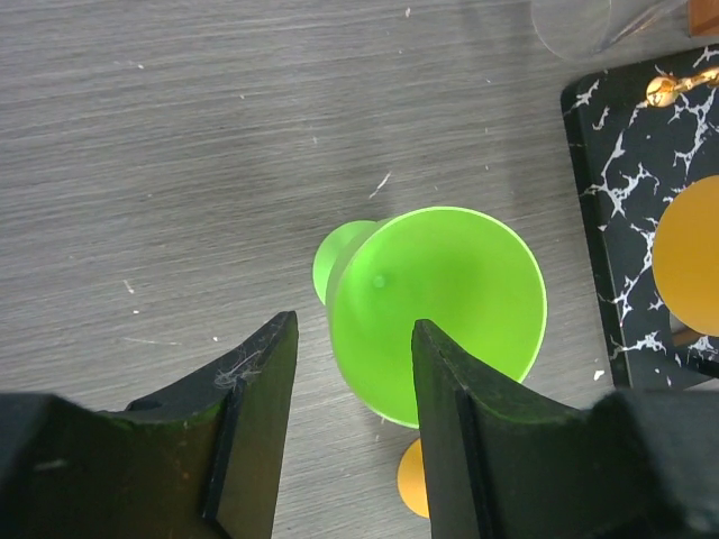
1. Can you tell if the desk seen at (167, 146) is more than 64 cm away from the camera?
No
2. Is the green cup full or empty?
It is empty.
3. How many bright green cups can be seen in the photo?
There is one bright green cup.
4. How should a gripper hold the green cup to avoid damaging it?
Gently, without squeezing hard
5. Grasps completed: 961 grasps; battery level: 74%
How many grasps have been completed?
961 grasps have been completed.
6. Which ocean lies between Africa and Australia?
The Indian Ocean lies between Africa and Australia.
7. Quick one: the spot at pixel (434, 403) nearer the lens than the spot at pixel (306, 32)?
Yes
